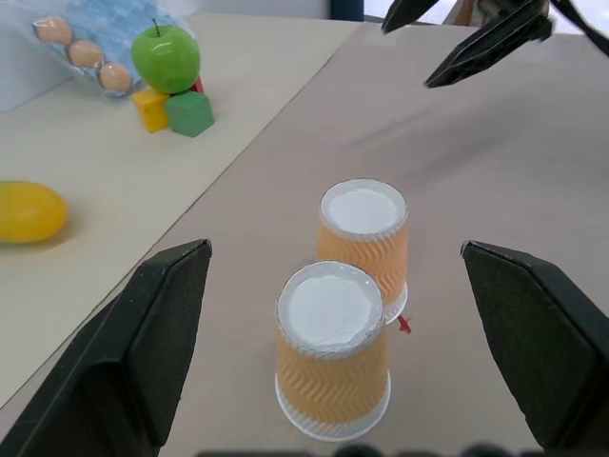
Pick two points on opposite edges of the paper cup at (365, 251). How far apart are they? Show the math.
True size ~ 5.7 cm
Opposite edges: (317, 251), (407, 251)
Size in pixels = 407 - 317 = 90 px
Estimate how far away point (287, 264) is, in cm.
30.3
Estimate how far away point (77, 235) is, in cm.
34.5
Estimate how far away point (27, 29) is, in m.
0.506
